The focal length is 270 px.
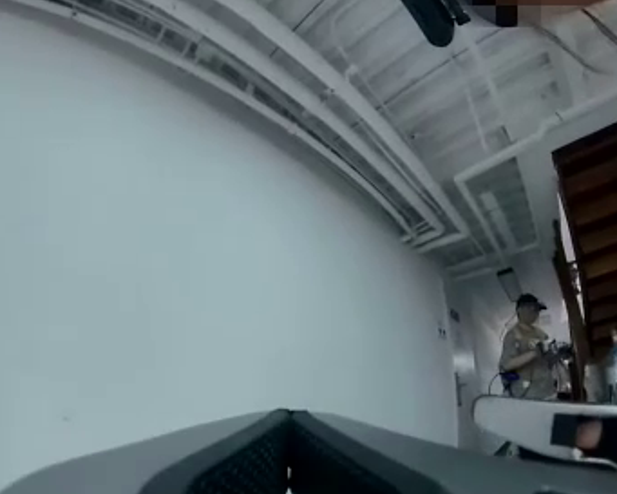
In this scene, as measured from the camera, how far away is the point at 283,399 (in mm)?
930

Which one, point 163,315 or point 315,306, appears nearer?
point 163,315

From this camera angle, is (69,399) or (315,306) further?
(315,306)

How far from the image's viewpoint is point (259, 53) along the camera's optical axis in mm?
1112

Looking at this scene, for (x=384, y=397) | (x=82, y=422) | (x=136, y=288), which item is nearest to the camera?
(x=82, y=422)

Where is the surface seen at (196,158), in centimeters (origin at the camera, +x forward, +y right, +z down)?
(109.2, -46.9, -38.7)

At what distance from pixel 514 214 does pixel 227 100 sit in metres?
2.746

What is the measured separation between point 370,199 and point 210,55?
1479 mm

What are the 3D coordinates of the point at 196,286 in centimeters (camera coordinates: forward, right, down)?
(87.3, -38.1, 13.2)

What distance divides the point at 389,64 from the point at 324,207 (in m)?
0.937

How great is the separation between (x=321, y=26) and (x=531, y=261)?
3.364 meters

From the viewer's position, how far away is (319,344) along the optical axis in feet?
3.855

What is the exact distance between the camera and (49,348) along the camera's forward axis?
0.492 metres

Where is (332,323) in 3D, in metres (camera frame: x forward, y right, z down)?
(1.285, 0.117, 0.366)

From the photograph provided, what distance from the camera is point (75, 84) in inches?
31.24

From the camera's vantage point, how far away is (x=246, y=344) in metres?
0.920

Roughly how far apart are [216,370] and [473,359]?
3.087 m

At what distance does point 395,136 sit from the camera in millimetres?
1508

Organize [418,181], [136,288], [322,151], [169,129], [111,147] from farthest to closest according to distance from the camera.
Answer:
1. [418,181]
2. [322,151]
3. [169,129]
4. [111,147]
5. [136,288]

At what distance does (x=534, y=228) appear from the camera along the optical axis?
2.536 m

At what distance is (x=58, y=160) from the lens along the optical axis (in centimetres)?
67.5

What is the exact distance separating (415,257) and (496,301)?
2571mm
